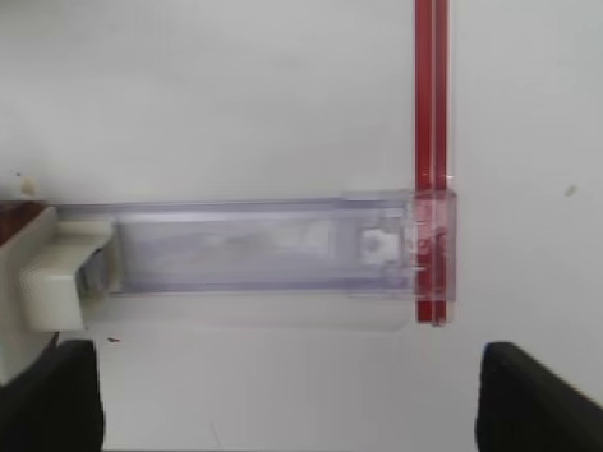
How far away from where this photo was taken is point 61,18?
19.8cm

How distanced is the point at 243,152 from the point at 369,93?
1.80 inches

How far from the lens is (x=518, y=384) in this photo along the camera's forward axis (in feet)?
0.333

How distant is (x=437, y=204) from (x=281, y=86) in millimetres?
65

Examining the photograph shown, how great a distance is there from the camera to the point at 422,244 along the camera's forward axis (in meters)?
0.214

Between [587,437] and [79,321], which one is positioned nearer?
[587,437]

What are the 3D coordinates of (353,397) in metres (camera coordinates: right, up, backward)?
(0.019, -0.065, -0.237)

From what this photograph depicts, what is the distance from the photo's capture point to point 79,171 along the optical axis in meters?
0.214

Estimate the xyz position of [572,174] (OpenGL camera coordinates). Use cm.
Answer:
(8.7, 1.7, -20.4)

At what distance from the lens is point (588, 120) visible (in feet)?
0.648

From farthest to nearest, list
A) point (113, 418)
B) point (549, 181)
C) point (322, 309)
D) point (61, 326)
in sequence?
point (113, 418) > point (322, 309) > point (549, 181) > point (61, 326)

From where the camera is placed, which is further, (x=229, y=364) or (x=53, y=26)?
(x=229, y=364)

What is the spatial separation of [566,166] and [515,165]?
16mm

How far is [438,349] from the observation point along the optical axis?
22.8cm

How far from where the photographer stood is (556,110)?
0.197 meters

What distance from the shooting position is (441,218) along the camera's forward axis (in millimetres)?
210

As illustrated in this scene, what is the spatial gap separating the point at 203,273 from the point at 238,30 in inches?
3.35

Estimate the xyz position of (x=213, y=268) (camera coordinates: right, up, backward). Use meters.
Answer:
(-0.031, -0.015, -0.222)

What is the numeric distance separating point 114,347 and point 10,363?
6.5 centimetres

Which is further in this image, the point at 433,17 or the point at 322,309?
the point at 322,309

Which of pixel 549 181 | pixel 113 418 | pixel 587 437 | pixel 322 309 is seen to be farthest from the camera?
pixel 113 418

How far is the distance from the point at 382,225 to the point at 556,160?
59 mm

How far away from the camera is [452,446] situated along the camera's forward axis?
0.241 meters
